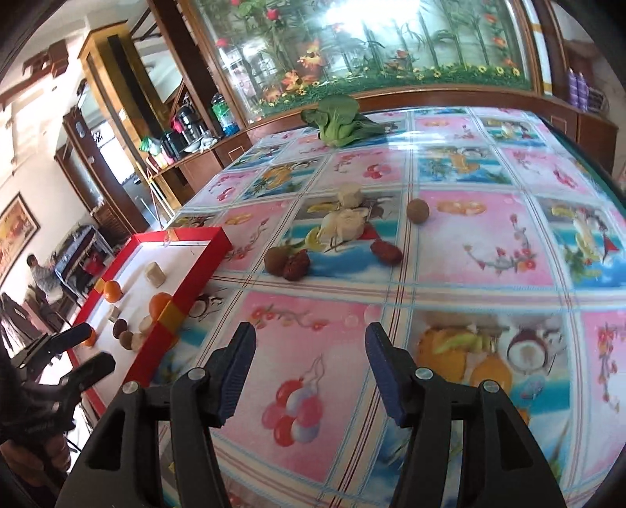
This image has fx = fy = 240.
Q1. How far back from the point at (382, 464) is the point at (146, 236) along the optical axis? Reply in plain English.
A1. By about 10.7 inches.

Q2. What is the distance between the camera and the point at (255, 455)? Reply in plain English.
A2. Roughly 4.3 inches from the viewpoint.

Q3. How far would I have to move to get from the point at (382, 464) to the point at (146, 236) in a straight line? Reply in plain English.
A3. About 18.0 inches, straight-line.

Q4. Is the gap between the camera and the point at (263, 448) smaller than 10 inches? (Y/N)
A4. Y

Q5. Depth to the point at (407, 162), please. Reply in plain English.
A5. Its depth is about 11.4 inches.

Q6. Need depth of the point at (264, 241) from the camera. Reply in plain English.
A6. I'd estimate 10.5 inches.

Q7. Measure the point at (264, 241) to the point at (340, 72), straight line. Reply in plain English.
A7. ~48.2 inches

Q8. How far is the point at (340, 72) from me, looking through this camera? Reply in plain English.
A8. The point at (340, 72) sits about 37.9 inches away.

